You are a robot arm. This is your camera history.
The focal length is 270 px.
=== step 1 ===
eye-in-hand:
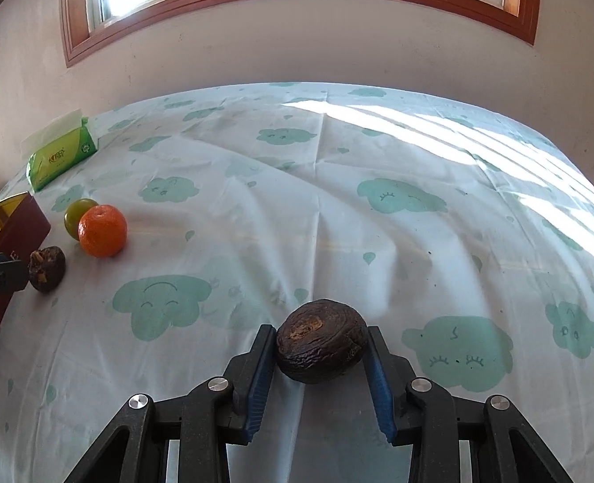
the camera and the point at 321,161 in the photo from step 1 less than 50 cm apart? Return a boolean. true
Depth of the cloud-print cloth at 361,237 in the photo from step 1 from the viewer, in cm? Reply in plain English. Around 16.8 cm.
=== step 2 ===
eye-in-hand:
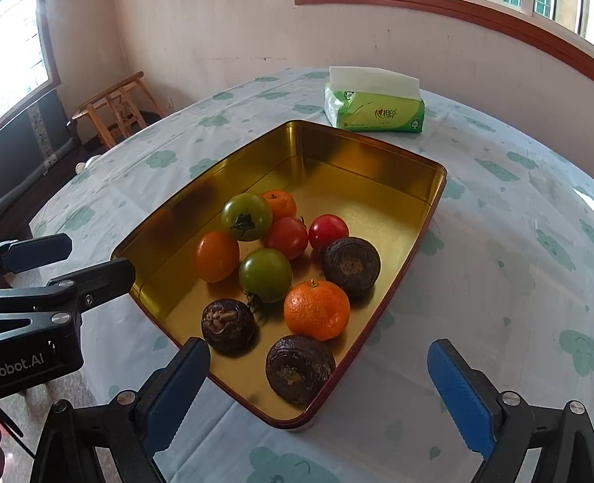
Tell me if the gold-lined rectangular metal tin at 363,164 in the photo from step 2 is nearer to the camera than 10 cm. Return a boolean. false
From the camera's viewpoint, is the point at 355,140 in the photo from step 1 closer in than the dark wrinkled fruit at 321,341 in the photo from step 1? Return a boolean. false
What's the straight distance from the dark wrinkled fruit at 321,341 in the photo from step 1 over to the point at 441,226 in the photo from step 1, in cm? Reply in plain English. Roughly 12.9 cm.
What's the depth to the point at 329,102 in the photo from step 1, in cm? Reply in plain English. Maybe 37.0 cm.
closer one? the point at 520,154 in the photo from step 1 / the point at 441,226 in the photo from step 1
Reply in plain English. The point at 441,226 in the photo from step 1 is closer to the camera.
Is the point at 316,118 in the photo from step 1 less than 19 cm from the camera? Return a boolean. false
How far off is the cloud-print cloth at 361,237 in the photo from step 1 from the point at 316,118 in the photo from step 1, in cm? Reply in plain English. Roughly 21.5 cm in a straight line.
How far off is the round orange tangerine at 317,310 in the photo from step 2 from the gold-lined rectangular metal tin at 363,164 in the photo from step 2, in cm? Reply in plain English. roughly 17.9 cm
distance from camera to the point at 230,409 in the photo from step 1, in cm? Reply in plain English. 6.8 cm or so.
